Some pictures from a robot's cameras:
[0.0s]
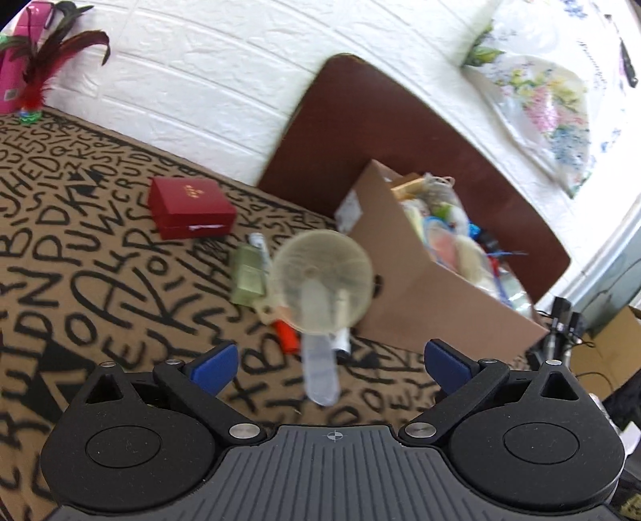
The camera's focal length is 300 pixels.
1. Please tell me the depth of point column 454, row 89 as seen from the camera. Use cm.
Approximately 40.2 cm.
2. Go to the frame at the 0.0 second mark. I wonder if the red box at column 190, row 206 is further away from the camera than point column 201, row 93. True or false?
False.
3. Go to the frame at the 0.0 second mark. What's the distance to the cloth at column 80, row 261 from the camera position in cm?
18.1 cm.
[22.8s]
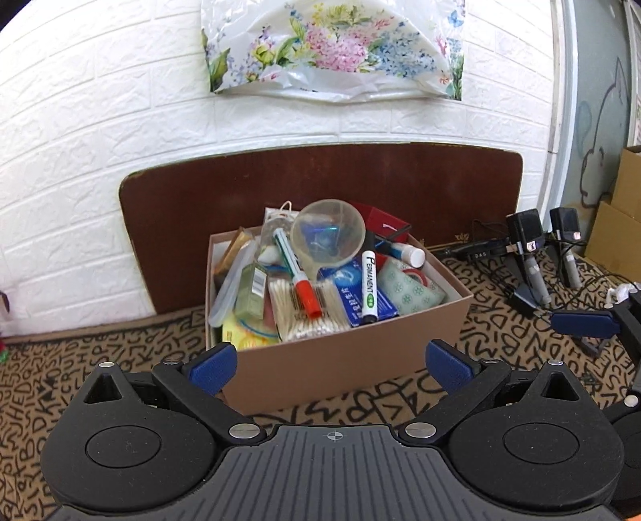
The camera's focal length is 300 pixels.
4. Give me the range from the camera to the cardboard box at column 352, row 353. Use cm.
Approximately 30.7 cm.
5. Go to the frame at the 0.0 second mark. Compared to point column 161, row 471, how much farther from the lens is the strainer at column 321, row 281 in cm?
Around 21.6 cm, I think.
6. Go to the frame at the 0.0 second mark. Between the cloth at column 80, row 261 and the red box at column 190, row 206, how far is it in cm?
About 11.9 cm, straight-line.
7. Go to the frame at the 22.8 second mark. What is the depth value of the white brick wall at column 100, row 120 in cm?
Approximately 30.8 cm.
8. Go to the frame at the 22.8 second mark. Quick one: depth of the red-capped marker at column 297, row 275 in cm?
It's roughly 30.9 cm from the lens.
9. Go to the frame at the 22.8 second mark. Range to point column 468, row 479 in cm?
About 4.3 cm from the camera.
